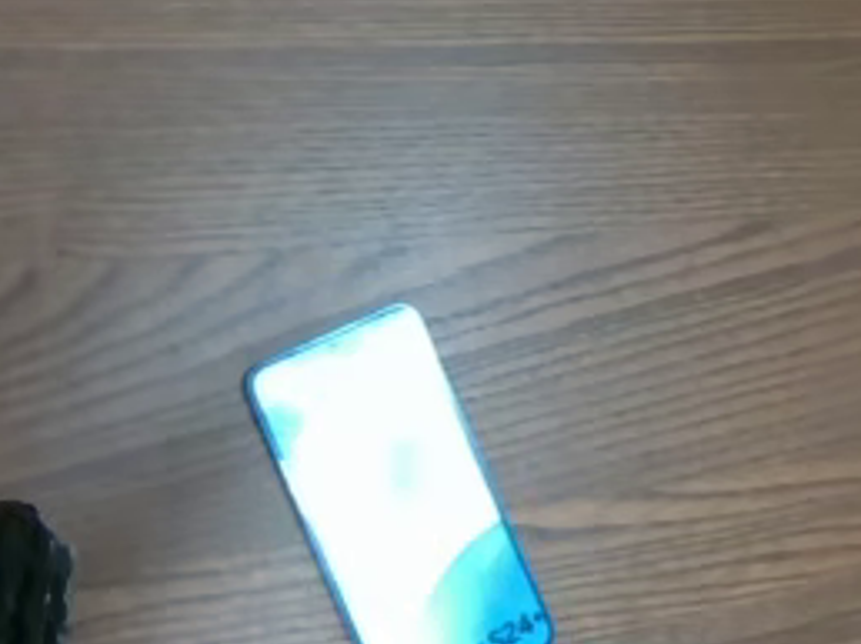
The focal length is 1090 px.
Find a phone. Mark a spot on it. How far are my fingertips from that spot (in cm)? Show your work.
Where the fingertips would meet: at (583, 566), depth: about 9.5 cm
Phone: at (358, 408), depth: about 44.9 cm
Ahead = object depth - fingertip depth = 44.9 - 9.5 = 35.4 cm
Right of the fingertips: about -9.6 cm
Down from the fingertips: about 6.0 cm
Total distance = sqrt(ahead^2 + right^2 + down^2) = sqrt(35.4^2 + (-9.6)^2 + 6.0^2) = 37.2 cm
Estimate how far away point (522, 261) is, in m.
0.498
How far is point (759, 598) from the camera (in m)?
0.505
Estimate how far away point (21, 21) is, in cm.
44.2
